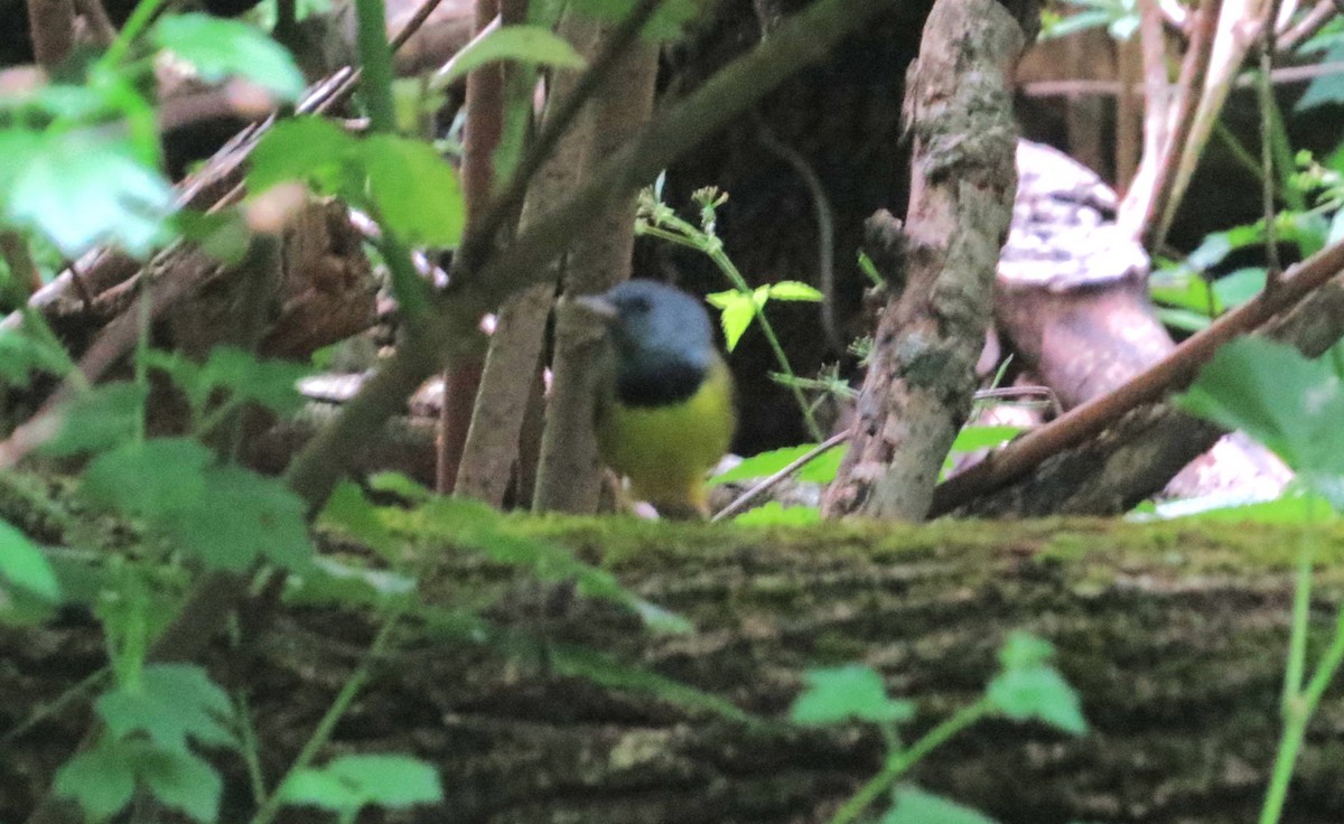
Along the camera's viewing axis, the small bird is 0.865 m out.
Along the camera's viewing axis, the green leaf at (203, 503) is 0.491 m out.
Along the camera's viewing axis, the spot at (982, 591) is 0.591 m out.
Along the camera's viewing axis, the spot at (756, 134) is 1.079 m out.
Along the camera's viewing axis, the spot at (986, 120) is 0.842 m out.
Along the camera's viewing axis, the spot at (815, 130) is 1.087 m out.
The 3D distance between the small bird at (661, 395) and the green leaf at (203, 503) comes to 0.391 m.
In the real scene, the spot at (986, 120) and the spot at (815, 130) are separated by 0.252 m, point to point.
